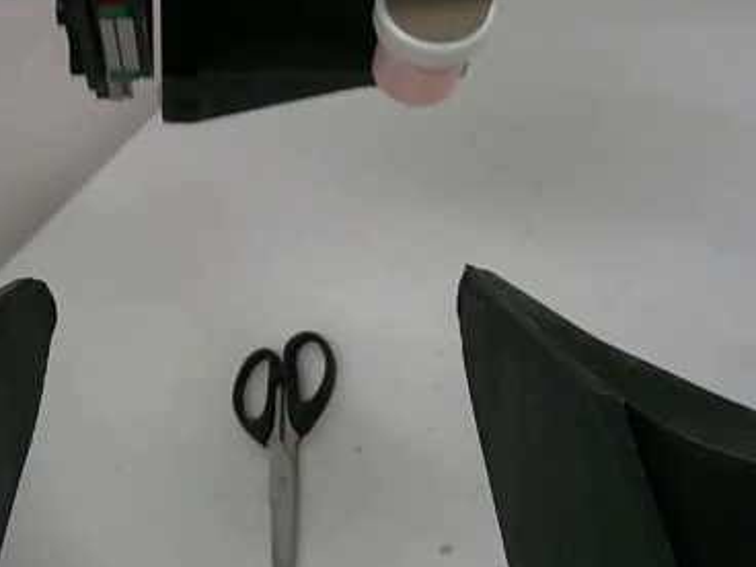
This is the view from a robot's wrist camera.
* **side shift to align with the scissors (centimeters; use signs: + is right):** 1.0
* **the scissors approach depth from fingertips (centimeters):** 10.3
